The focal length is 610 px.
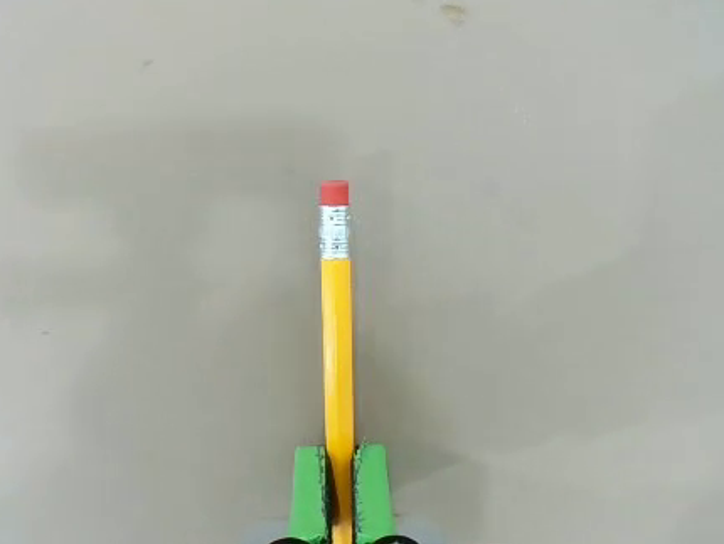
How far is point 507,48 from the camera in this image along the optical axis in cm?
14.6

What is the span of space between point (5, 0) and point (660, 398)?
0.218 m

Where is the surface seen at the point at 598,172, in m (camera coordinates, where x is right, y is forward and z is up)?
(0.063, 0.153, 0.027)

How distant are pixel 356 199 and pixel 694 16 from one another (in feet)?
0.369

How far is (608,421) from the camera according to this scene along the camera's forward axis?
16.7 centimetres

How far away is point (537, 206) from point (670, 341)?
0.059 meters

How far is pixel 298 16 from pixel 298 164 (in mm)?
37

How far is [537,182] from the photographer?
0.153 m

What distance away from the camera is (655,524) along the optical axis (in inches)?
6.90

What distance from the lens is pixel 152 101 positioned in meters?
0.141

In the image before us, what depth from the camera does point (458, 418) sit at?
0.163m

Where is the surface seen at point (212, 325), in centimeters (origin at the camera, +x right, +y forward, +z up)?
(-3.8, 15.3, -1.4)

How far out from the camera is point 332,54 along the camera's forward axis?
0.143m

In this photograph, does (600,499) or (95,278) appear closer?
(95,278)

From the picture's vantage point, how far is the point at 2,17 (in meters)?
0.133
